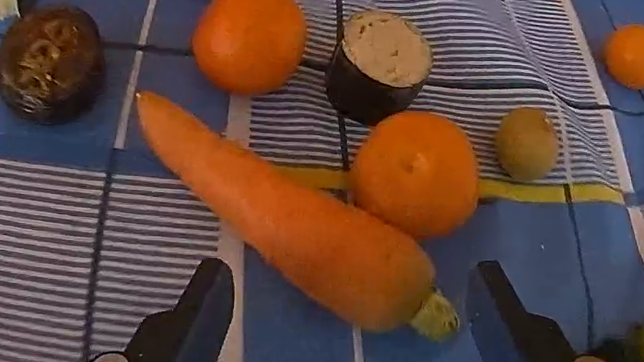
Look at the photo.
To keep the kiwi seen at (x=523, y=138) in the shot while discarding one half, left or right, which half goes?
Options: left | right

left

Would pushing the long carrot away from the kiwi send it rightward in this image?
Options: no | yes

no

